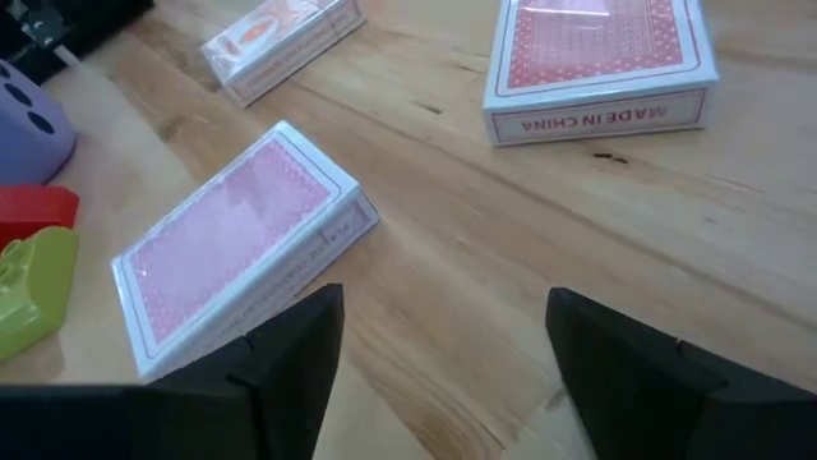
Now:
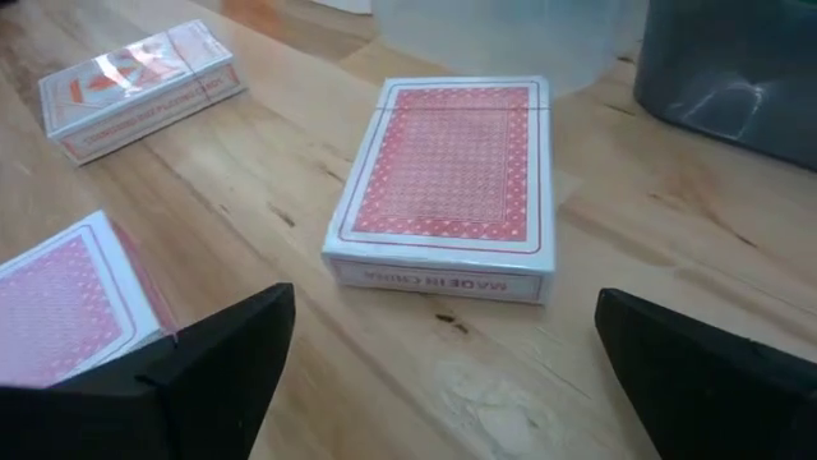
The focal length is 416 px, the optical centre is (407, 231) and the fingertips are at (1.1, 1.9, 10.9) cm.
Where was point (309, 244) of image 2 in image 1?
[458, 123]
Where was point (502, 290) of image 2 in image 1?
[660, 116]
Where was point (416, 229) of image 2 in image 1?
[568, 75]
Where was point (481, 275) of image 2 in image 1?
[641, 101]
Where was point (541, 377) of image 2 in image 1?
[710, 184]
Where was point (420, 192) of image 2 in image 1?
[565, 44]
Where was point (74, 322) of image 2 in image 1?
[292, 194]
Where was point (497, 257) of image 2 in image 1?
[656, 80]
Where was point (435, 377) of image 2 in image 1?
[602, 200]
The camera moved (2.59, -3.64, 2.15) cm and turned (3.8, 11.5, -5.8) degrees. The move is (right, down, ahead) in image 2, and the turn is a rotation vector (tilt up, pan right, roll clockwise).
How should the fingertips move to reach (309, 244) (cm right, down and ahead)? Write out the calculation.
Match in image 1: (458, 123)
Lens distortion: small
With the camera's turn undone = (458, 123) rotated by (-3.8, -11.5, 5.8) degrees = (383, 154)
Disparity in y = 154 - 244 = -90 px
Pixels from centre = 154 - 231 = -77 px
Depth = (focal length * move down - pixels from centre * move ahead) / disparity = (416 * (-3.64) - (-77) * 2.15) / (-90) = (-1514.24 - (-165.55)) / (-90) = -1348.69 / (-90) = 15.0 cm
Right of the camera = (x - centre x) * depth / focal length = (309 - 407) * 15.0 / 416 = -3.5 cm
Down from the camera = (y - centre y) * depth / focal length = (244 - 231) * 15.0 / 416 = 0.5 cm
From the fingertips = (right, down, depth) - fingertips = (-3.5, 0.5, 15.0) - (1.1, 1.9, 10.9) = (-4.6, -1.4, 4.1) cm
Between the fingers? no
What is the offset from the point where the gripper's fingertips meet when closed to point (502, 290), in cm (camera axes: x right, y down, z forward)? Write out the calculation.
Match in image 1: (660, 116)
Lens distortion: small
With the camera's turn undone = (660, 116) rotated by (-3.8, -11.5, 5.8) degrees = (562, 174)
Disparity in y = 174 - 290 = -116 px
Pixels from centre = 174 - 231 = -57 px
Depth = (focal length * move down - pixels from centre * move ahead) / disparity = (416 * (-3.64) - (-57) * 2.15) / (-116) = (-1514.24 - (-122.55)) / (-116) = -1391.69 / (-116) = 12.0 cm
Right of the camera = (x - centre x) * depth / focal length = (502 - 407) * 12.0 / 416 = 2.7 cm
Down from the camera = (y - centre y) * depth / focal length = (290 - 231) * 12.0 / 416 = 1.7 cm
From the fingertips = (right, down, depth) - fingertips = (2.7, 1.7, 12.0) - (1.1, 1.9, 10.9) = (1.6, -0.2, 1.1) cm
Between the fingers? maybe
